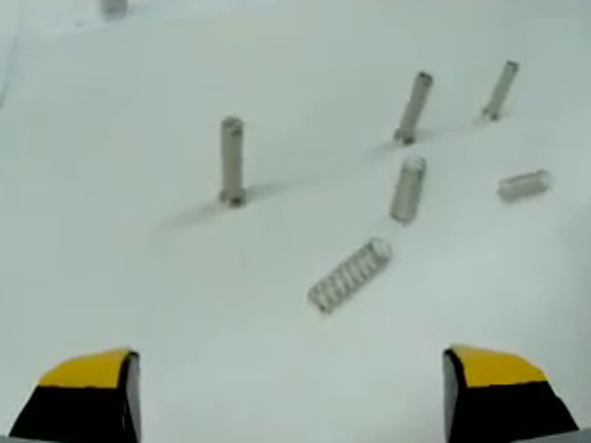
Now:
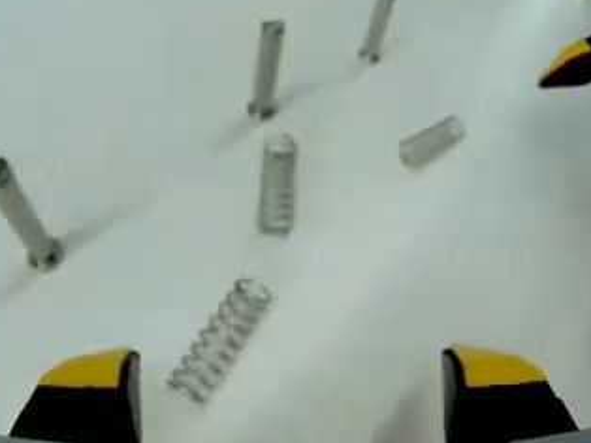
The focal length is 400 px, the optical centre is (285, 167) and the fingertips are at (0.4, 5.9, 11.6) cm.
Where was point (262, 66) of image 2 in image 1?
[411, 107]
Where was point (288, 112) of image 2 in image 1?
[424, 143]
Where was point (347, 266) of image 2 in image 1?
[444, 255]
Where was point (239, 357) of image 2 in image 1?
[358, 290]
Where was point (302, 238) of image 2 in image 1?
[417, 229]
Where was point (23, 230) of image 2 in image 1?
[228, 172]
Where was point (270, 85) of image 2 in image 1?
[414, 121]
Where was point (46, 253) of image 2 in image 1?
[234, 195]
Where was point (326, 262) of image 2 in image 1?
[431, 248]
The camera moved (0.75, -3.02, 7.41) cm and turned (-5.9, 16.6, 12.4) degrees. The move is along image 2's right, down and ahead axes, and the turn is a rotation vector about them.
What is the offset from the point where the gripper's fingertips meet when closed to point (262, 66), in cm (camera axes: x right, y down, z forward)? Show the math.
In image 1: (411, 107)
Lens distortion: too large to triangulate
Depth by eye ≈ 20.3 cm
Right of the camera = (x - centre x) · depth / focal length = (262 - 285) · 20.3 / 400 = -1.2 cm
Down from the camera = (y - centre y) · depth / focal length = (66 - 167) · 20.3 / 400 = -5.1 cm
Offset = (right, down, depth) - fingertips = (-1.2, -5.1, 20.3) - (0.4, 5.9, 11.6) = (-1.6, -11.0, 8.7) cm
Between the fingers? no
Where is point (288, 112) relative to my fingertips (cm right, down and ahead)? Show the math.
In image 1: (424, 143)
Lens distortion: too large to triangulate
Depth by eye ≈ 23.5 cm
Right of the camera = (x - centre x) · depth / focal length = (288 - 285) · 23.5 / 400 = 0.2 cm
Down from the camera = (y - centre y) · depth / focal length = (112 - 167) · 23.5 / 400 = -3.2 cm
Offset = (right, down, depth) - fingertips = (0.2, -3.2, 23.5) - (0.4, 5.9, 11.6) = (-0.2, -9.1, 11.9) cm
Between the fingers? no
